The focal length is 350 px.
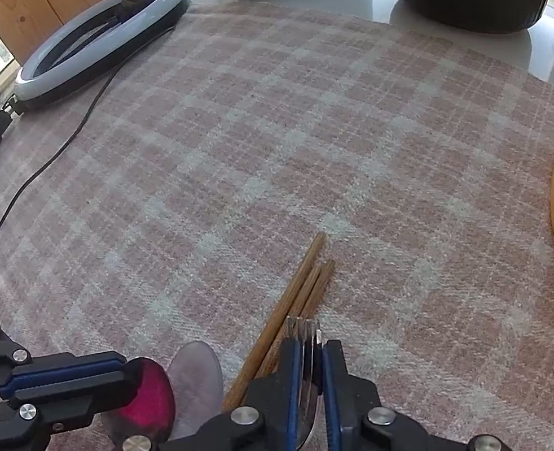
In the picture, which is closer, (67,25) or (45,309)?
(45,309)

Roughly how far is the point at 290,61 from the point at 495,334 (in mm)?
220

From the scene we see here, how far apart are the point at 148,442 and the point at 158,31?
36.6 cm

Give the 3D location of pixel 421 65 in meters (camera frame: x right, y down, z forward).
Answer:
(0.097, -0.113, 0.209)

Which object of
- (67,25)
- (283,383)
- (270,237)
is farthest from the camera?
(67,25)

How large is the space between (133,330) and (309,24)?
26.5 centimetres

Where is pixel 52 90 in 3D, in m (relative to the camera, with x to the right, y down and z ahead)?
(-0.238, -0.147, 0.291)

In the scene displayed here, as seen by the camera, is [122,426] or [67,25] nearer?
[122,426]

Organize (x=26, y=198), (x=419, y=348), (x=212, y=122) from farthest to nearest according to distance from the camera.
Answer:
(x=26, y=198), (x=212, y=122), (x=419, y=348)

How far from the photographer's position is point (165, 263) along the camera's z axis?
175 millimetres

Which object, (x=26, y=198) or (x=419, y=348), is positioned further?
(x=26, y=198)

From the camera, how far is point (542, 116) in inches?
6.63

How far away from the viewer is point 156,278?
17.2cm

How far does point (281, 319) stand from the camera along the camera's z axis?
5.71 inches

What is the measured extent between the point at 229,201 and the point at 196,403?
0.10 m

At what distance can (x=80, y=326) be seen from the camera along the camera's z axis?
16.9 centimetres

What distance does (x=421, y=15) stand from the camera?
0.25m

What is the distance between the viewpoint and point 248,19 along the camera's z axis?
28.9 cm

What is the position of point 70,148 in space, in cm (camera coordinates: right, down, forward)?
(-17.7, -6.9, 25.6)

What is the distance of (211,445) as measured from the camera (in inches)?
2.58

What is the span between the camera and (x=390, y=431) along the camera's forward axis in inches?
2.69

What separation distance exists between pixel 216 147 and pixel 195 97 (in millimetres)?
62

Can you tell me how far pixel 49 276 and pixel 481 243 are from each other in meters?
0.25
